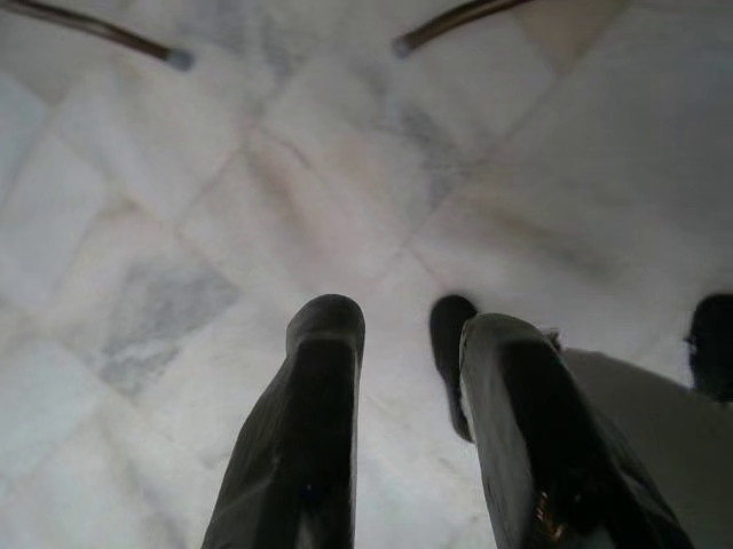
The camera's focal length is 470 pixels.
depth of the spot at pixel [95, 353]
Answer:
28.2 in
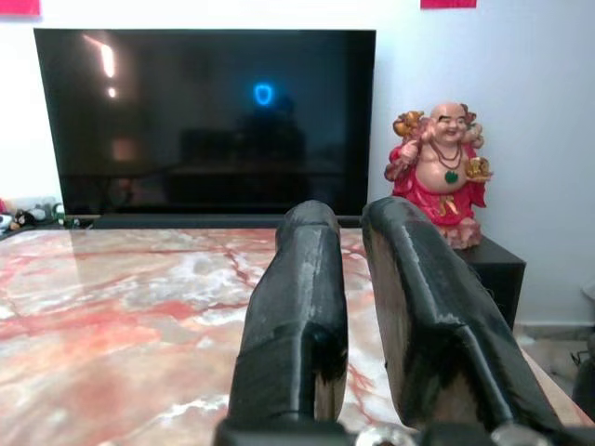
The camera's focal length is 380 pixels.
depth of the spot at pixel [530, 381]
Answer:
2.5 in
